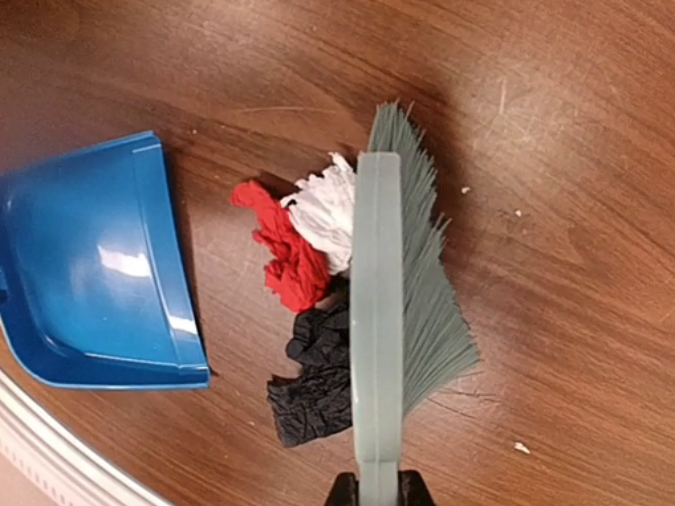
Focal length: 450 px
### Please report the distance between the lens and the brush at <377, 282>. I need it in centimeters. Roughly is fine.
Roughly 8 cm.

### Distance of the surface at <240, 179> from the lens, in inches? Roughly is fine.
It's 7 in away.

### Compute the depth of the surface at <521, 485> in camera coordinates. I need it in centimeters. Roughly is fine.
Approximately 19 cm.

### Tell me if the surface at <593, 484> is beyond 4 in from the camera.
Yes.

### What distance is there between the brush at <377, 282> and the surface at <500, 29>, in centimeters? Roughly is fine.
12 cm

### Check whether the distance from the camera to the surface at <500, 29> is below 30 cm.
Yes.

